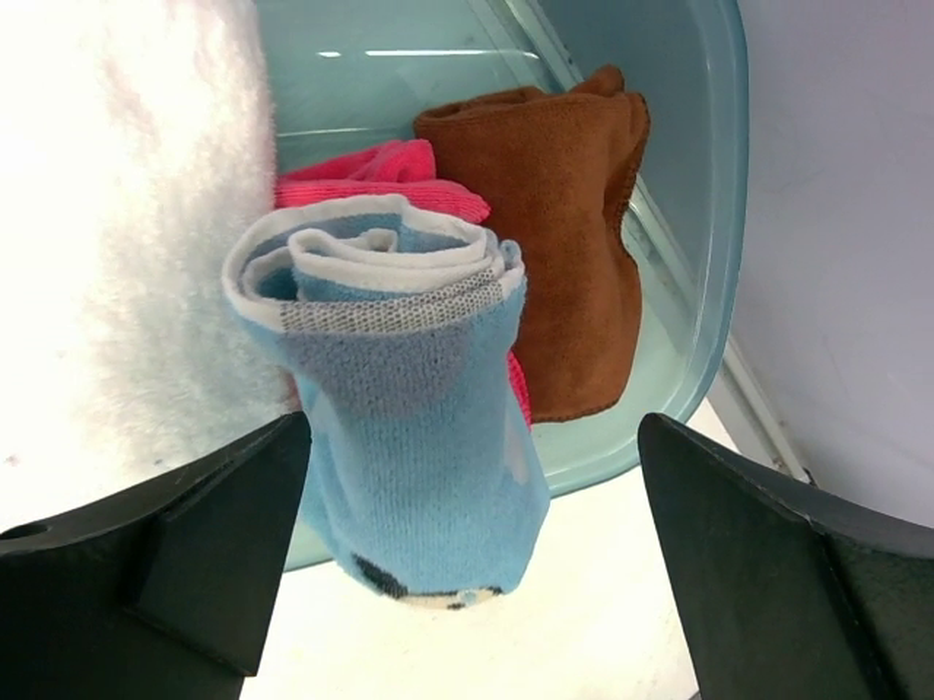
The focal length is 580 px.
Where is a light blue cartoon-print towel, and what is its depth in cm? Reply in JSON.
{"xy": [396, 410], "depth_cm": 15.2}
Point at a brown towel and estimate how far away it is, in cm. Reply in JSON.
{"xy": [562, 219], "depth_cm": 23.9}
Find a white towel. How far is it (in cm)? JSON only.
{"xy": [118, 219], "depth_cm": 16.7}
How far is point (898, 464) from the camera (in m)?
0.371
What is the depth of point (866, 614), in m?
0.063
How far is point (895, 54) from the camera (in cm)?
19.5
